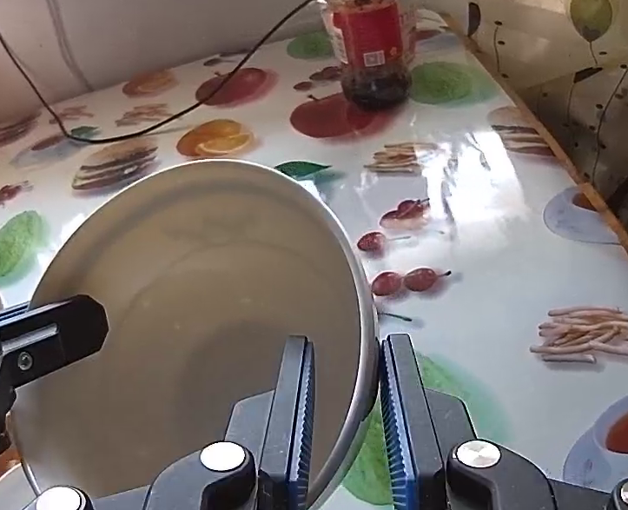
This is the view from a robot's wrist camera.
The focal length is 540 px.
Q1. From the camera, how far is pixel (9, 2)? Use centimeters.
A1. 57.8 centimeters

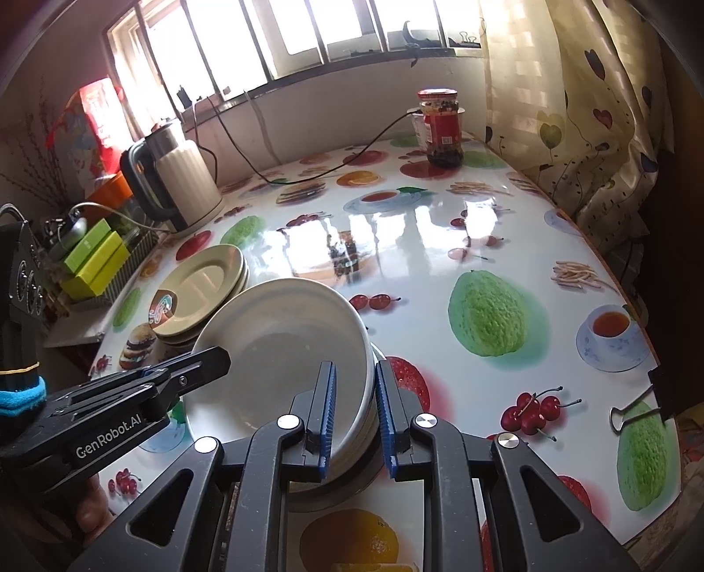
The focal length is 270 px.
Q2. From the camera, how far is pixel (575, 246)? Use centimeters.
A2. 22.4 centimeters

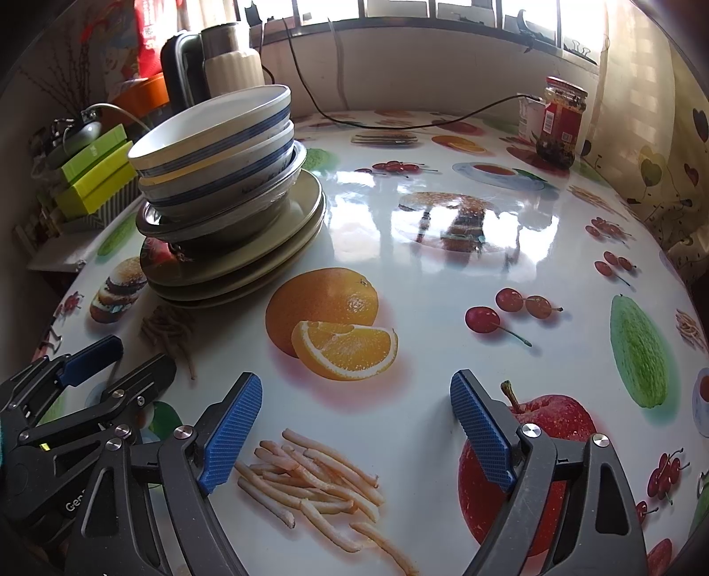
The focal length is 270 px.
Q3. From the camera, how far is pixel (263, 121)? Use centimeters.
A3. 11.3 centimeters

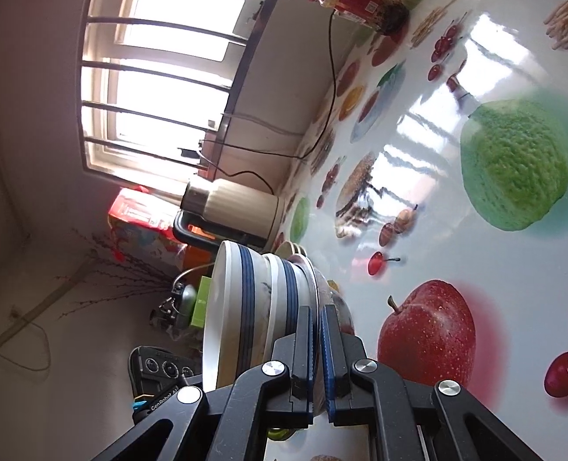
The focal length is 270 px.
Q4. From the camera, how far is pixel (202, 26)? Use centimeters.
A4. 49.9 centimeters

